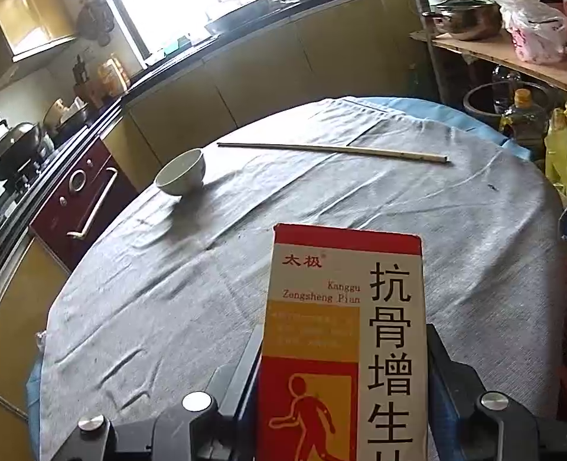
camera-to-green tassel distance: Not visible
measured depth of the long thin stick: 579 mm
the white bowl range from camera: 664 mm
